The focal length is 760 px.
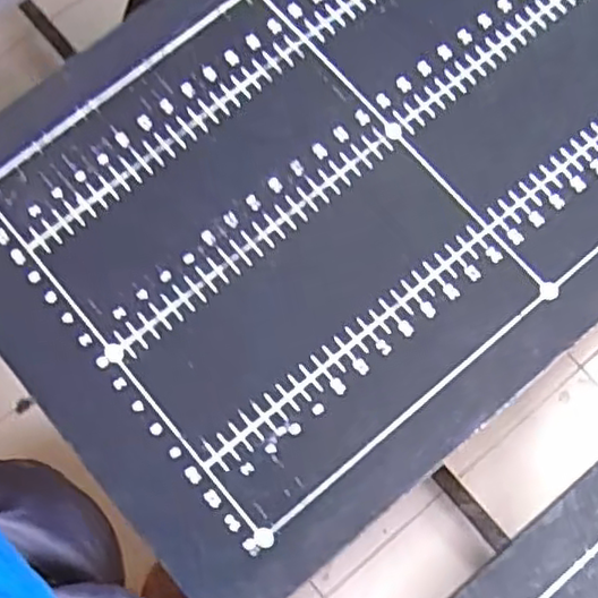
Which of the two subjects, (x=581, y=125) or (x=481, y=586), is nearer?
(x=481, y=586)

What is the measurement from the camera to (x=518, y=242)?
51.9 centimetres

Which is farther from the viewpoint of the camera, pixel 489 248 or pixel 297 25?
pixel 297 25

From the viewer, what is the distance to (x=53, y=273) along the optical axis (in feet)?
1.80

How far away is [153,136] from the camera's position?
568 millimetres

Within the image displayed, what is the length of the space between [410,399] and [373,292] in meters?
0.08

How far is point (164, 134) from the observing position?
0.57 m

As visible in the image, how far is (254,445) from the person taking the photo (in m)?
0.49

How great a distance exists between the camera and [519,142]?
21.11 inches

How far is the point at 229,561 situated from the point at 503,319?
0.24 meters

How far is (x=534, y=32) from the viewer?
1.878ft

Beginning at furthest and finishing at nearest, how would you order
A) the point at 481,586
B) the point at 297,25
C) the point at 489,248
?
the point at 297,25, the point at 489,248, the point at 481,586

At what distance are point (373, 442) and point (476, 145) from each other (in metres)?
0.22

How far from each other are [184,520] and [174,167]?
0.824 feet

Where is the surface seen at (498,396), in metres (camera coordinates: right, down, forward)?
(0.133, 0.065, 0.489)

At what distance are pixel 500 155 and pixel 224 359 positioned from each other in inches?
9.44

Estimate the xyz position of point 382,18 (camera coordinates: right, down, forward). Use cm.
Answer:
(6.5, -21.0, 58.6)

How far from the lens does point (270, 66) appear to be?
57.9 centimetres

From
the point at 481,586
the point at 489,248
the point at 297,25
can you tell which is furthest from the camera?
the point at 297,25

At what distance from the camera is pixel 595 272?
19.92 inches

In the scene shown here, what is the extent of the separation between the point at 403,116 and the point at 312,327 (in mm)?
173

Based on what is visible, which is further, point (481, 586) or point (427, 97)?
point (427, 97)

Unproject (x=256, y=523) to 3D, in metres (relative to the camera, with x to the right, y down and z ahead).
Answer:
(-0.026, 0.144, 0.475)
